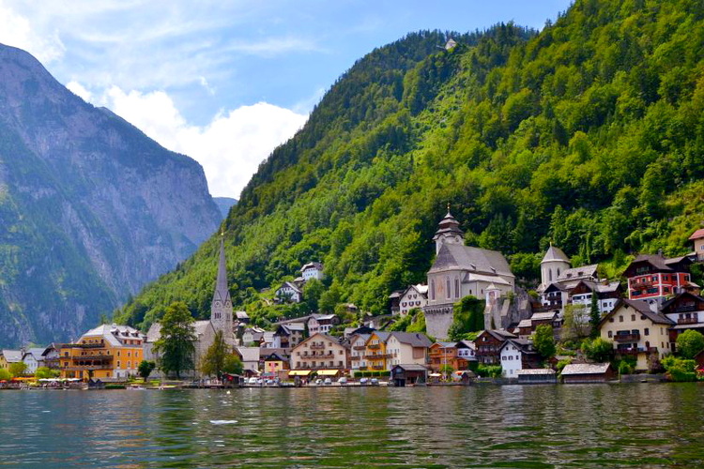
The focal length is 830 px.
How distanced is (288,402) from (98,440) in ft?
95.3

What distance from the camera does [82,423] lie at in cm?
4269

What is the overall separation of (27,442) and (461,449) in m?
17.5

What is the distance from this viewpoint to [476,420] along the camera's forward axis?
37.5 m

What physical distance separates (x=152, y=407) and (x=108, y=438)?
24.7m

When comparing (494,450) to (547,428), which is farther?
(547,428)

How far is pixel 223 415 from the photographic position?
4700cm

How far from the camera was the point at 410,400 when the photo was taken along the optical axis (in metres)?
60.2

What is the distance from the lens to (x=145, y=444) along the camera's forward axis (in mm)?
30844

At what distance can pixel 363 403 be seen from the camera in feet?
185

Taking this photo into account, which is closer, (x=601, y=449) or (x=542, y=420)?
(x=601, y=449)

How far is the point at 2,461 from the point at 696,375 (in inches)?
2586

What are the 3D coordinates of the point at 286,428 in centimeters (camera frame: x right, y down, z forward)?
(-284, 843, 3628)

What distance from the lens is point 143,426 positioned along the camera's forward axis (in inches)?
1561

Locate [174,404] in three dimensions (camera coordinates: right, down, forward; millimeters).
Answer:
(-13100, 12547, 61469)

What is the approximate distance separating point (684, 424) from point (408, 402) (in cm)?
2578

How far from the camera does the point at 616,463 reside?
2300cm

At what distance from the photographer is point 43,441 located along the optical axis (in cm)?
3316

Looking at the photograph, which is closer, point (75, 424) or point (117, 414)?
point (75, 424)

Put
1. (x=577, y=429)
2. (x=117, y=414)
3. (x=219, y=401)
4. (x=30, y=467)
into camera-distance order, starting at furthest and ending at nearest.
1. (x=219, y=401)
2. (x=117, y=414)
3. (x=577, y=429)
4. (x=30, y=467)

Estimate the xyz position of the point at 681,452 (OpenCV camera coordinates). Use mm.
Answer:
(9660, 6390, 24438)

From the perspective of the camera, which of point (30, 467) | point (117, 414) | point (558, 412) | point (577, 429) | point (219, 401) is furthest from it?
point (219, 401)

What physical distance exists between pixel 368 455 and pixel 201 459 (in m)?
5.18
